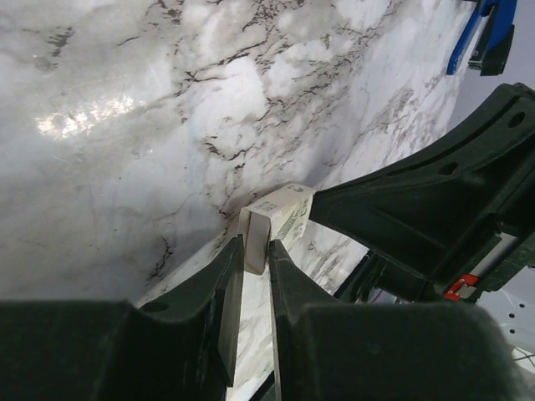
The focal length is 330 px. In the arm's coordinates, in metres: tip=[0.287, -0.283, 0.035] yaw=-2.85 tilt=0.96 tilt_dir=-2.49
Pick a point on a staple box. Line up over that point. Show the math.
Staple box: pixel (279, 209)
Where the gripper would land: (223, 229)
Offset right in the image ≈ 0.020 m
Offset up in the image ≈ 0.009 m
Image right, in the arm's axes = (cos(yaw), sin(yaw)) = (cos(-2.85), sin(-2.85)) = (-0.958, -0.287)
Image up, in the arm's axes = (-sin(yaw), cos(yaw)) = (0.287, -0.958)
Move = offset right × image right + offset up × image up = 0.020 × (-0.958, -0.287) + 0.009 × (0.287, -0.958) = (-0.017, -0.014) m
New position = tip + move = (0.287, -0.283) + (-0.017, -0.014) = (0.270, -0.297) m
Length of the move = √((-0.017)² + (-0.014)²) = 0.022 m
Lined up to begin with (within 0.02 m)? 0.022 ≥ 0.02, so no
